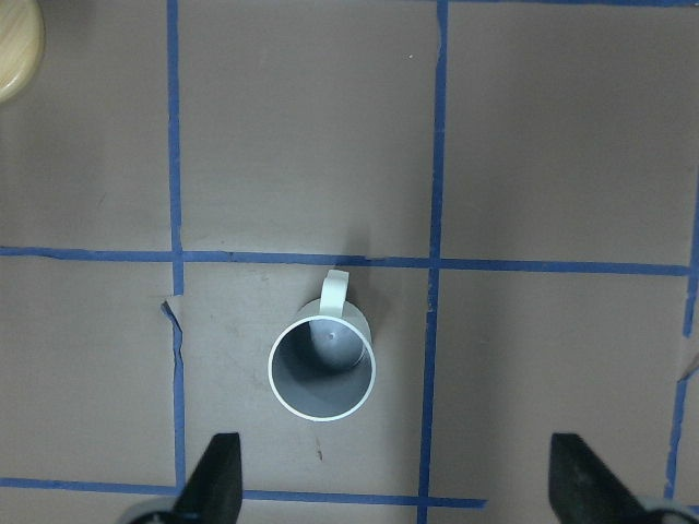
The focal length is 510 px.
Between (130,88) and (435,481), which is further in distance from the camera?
(435,481)

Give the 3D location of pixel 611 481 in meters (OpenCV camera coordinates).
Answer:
(0.060, 0.051, 0.117)

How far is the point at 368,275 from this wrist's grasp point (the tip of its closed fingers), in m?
0.319

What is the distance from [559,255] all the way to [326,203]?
0.222 metres

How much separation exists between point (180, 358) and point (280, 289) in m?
0.118

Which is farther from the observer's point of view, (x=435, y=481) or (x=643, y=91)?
(x=435, y=481)

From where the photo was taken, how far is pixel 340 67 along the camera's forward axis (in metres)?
0.453

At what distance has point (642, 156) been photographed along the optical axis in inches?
18.01

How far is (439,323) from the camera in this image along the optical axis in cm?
48.0

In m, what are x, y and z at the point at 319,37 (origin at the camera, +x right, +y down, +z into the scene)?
(-0.029, -0.202, 0.451)

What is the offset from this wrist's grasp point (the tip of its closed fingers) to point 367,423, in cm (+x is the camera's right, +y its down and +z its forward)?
(0.2, 9.7, 33.3)

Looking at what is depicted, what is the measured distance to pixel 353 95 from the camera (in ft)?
1.496

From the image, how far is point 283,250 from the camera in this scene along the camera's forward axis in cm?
47.4

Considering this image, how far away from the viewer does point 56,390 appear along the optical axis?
1.621 ft

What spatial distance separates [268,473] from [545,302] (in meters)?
0.316

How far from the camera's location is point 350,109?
1.500 ft

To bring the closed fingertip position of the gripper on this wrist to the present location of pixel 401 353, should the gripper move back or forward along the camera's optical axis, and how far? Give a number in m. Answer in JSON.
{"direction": "forward", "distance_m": 0.324}

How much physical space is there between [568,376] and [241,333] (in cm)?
31.4

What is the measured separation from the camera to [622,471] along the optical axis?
495 mm

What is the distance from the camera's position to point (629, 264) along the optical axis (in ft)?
1.539

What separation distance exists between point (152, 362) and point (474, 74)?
403 mm

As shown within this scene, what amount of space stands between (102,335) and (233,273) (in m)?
0.142

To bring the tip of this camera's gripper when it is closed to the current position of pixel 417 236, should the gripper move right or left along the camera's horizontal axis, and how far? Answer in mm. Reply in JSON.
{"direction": "right", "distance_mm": 48}

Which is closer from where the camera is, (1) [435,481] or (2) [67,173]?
(2) [67,173]

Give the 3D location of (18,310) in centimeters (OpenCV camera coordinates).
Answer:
(-32.1, 4.5, 48.5)
